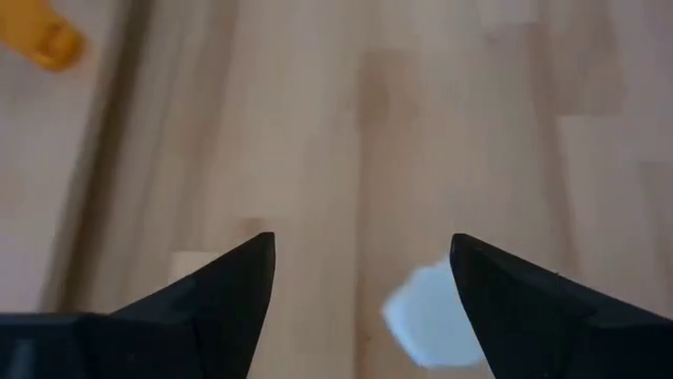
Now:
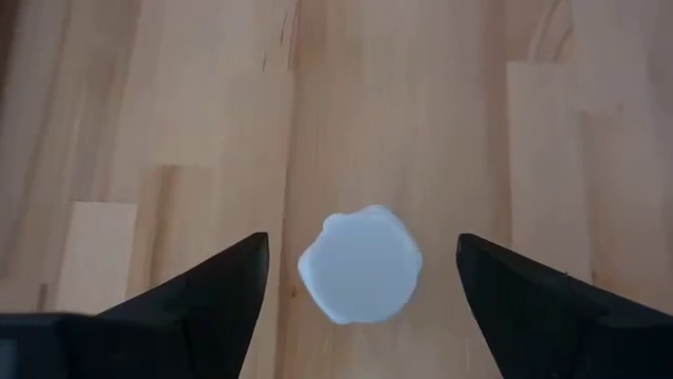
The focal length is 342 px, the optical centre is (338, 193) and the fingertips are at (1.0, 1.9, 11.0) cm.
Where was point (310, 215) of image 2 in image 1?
[383, 263]
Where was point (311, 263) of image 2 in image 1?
[401, 309]
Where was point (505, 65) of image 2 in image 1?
[556, 119]
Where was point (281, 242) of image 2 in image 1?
[356, 289]
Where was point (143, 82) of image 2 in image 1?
[230, 144]
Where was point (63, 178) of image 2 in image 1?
[165, 230]
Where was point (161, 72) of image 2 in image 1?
[245, 134]
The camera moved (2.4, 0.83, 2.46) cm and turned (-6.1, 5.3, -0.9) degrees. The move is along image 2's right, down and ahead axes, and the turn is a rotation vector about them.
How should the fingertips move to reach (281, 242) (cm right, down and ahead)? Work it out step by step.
Same point in image 1: (356, 289)
Lens distortion: small
Without the rotation = (356, 289) rotated by (6.1, -5.3, 0.9) degrees = (323, 251)
Shift in x = 323 - 281 = 42 px
Pixels from centre = 323 - 338 = -15 px
Depth = (focal length * move right - pixels from centre * move ahead) / shift = (342 * 2.4 - (-15) * 2.46) / 42 = (820.8 - (-36.9)) / 42 = 857.7 / 42 = 20.4 cm
Right of the camera = (x - centre x) * depth / focal length = (281 - 338) * 20.4 / 342 = -3.4 cm
Down from the camera = (y - centre y) * depth / focal length = (242 - 193) * 20.4 / 342 = 2.9 cm
Offset = (right, down, depth) - fingertips = (-3.4, 2.9, 20.4) - (1.0, 1.9, 11.0) = (-4.4, 1.0, 9.4) cm
Between the fingers? no
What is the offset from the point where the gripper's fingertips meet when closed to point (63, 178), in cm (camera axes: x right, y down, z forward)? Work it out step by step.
Same point in image 1: (165, 230)
Lens distortion: small
Without the rotation = (165, 230) rotated by (6.1, -5.3, 0.9) degrees = (124, 191)
Shift in x = 124 - 63 = 61 px
Pixels from centre = 124 - 338 = -214 px
Depth = (focal length * move right - pixels from centre * move ahead) / shift = (342 * 2.4 - (-214) * 2.46) / 61 = (820.8 - (-526.44)) / 61 = 1347.24 / 61 = 22.1 cm
Right of the camera ≈ -18.1 cm
Down from the camera ≈ -1.0 cm
Offset = (right, down, depth) - fingertips = (-18.1, -1.0, 22.1) - (1.0, 1.9, 11.0) = (-19.1, -2.9, 11.1) cm
Between the fingers? no
